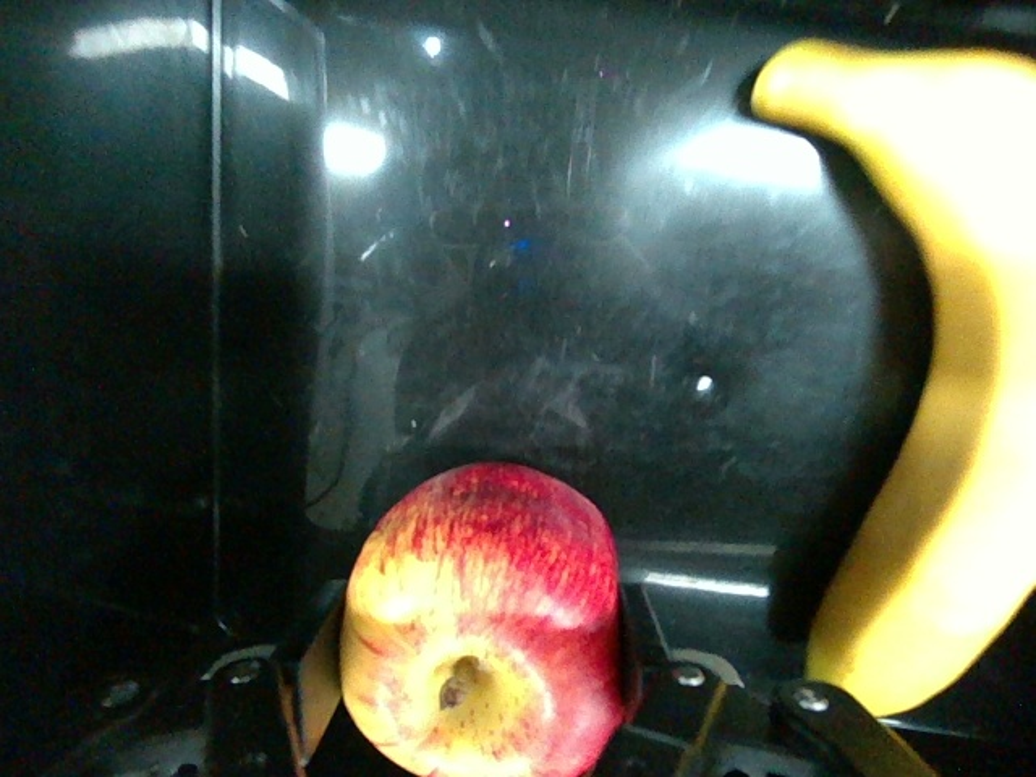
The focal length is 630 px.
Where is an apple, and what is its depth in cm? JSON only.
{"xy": [479, 624], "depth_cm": 12.9}
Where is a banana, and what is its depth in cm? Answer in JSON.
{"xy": [936, 573], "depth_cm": 16.3}
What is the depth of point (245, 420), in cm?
20.1
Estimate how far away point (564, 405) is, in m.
0.19
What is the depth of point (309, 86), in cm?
17.3
